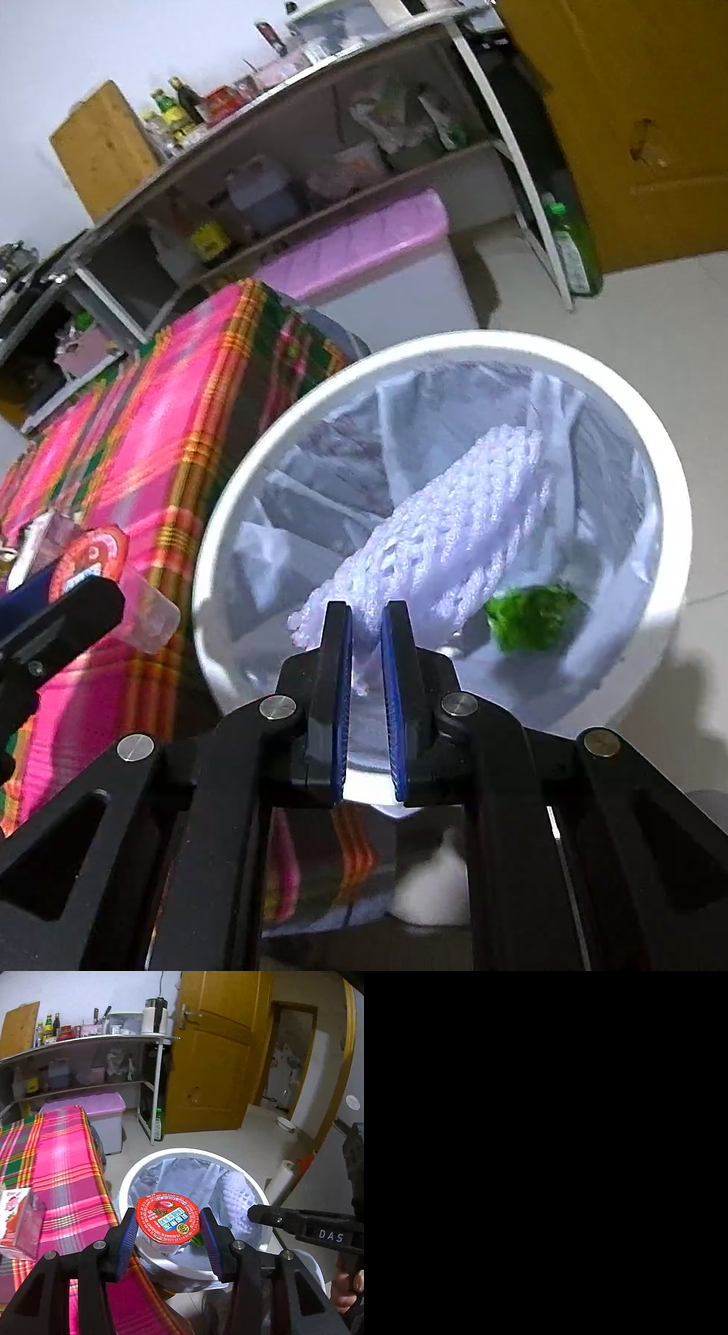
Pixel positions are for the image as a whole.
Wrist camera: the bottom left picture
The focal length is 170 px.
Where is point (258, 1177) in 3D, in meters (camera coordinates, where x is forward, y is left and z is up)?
(1.097, -0.532, -0.158)

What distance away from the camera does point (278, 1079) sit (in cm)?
261.8

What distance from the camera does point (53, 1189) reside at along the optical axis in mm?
174

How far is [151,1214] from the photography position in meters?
0.113

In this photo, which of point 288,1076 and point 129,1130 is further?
point 288,1076

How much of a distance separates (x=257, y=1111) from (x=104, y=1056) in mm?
2154

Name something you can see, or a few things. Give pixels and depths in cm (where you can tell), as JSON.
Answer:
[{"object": "pink plaid cloth", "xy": [60, 1167], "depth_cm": 20.8}, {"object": "pink strawberry carton", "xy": [16, 1223]}, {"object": "pink-lidded box", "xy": [104, 1116], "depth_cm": 83.9}, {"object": "yellow door", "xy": [217, 1063], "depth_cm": 113.6}, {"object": "red foil lid", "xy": [168, 1221], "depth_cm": 11.0}, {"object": "white trash bin", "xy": [143, 1164], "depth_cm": 27.8}]

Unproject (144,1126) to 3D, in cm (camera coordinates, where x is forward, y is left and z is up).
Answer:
(128.3, 28.2, 20.2)

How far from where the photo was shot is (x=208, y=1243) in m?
0.090

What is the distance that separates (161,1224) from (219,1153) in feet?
3.830

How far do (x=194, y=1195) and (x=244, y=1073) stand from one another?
4.288 ft

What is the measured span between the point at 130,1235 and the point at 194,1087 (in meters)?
1.218

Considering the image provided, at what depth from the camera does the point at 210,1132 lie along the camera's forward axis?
4.866 feet

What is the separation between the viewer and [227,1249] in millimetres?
74

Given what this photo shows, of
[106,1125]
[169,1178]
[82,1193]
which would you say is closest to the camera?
[82,1193]

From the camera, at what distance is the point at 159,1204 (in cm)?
12.2

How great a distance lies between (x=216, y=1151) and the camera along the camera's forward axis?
1245mm

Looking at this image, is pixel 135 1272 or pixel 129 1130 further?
pixel 129 1130
